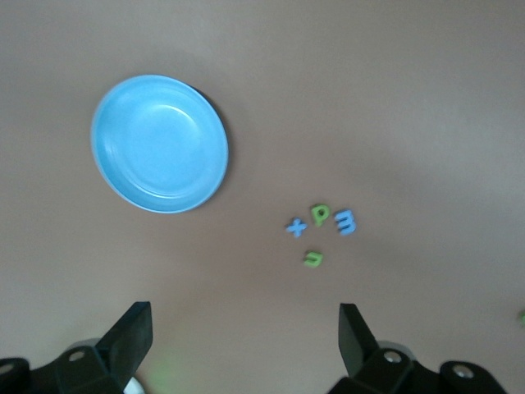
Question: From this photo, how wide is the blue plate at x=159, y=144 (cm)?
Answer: About 19.8 centimetres.

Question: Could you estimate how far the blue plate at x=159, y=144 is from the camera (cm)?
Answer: About 47.6 centimetres.

